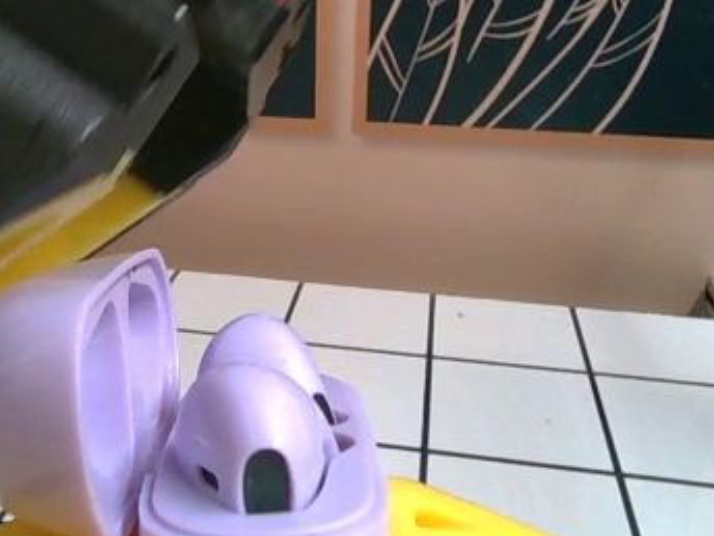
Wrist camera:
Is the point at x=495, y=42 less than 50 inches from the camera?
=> yes
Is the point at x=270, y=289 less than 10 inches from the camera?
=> no
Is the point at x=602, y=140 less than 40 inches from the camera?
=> yes
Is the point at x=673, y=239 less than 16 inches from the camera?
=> no
